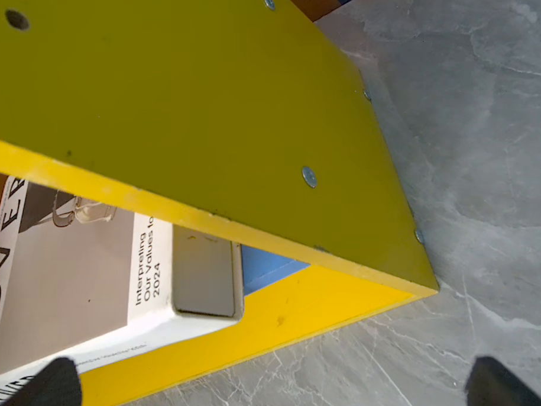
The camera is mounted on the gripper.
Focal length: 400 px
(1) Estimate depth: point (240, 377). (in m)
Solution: 0.375
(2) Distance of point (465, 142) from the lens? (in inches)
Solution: 11.3
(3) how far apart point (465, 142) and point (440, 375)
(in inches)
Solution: 5.8
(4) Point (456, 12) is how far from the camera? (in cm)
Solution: 31.2
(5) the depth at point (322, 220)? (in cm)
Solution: 18.7
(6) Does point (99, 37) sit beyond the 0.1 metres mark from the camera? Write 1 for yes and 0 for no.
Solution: 1
